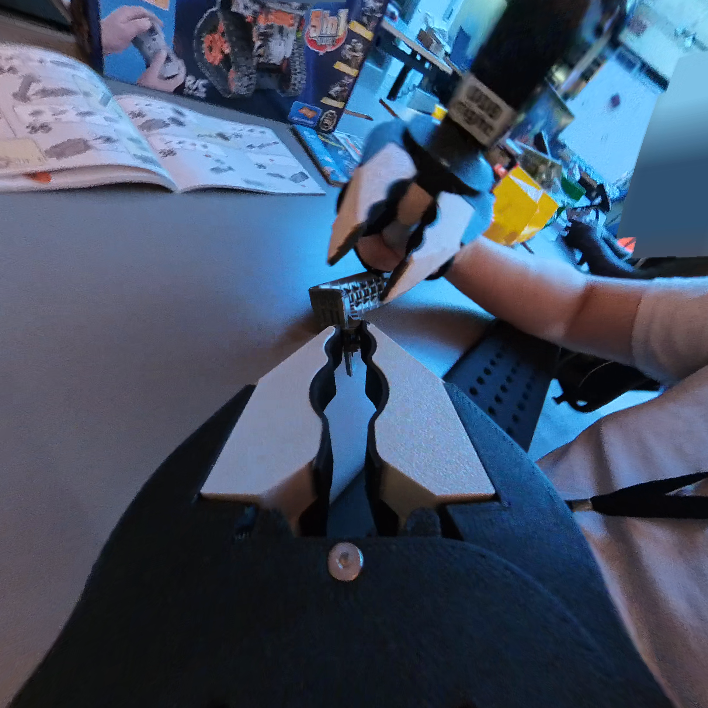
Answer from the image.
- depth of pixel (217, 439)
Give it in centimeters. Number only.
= 7.7
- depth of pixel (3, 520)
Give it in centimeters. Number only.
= 11.6
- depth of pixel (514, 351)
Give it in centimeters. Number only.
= 35.7
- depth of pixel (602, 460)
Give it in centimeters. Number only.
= 28.4
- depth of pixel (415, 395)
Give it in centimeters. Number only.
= 9.1
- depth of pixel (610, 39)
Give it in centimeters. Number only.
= 453.6
